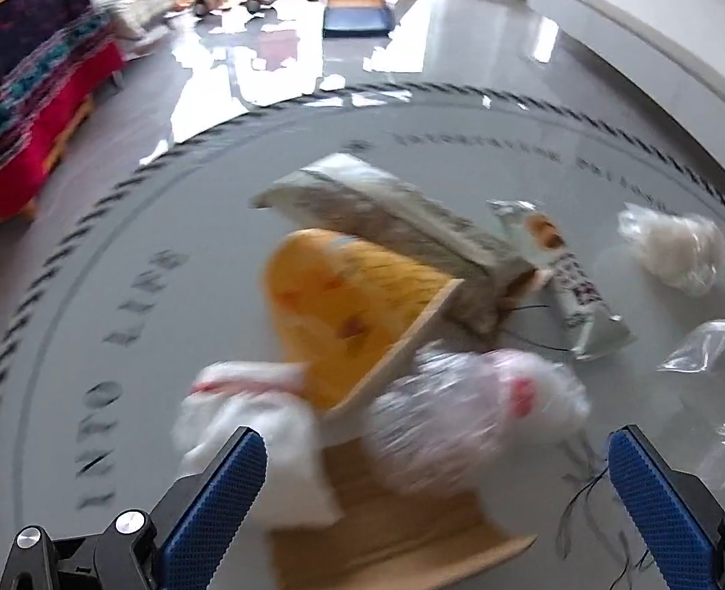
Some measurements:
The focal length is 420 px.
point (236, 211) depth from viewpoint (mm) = 310
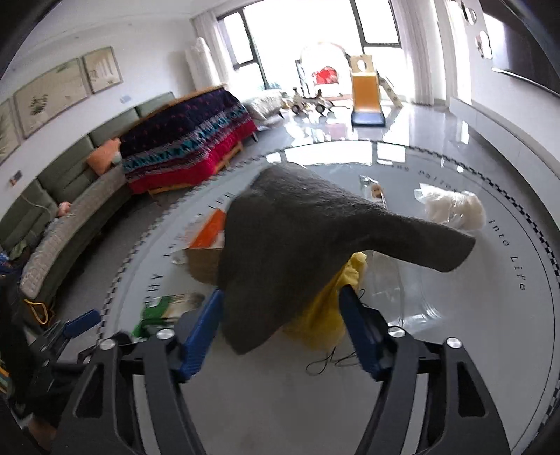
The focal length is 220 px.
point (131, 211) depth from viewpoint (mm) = 1543
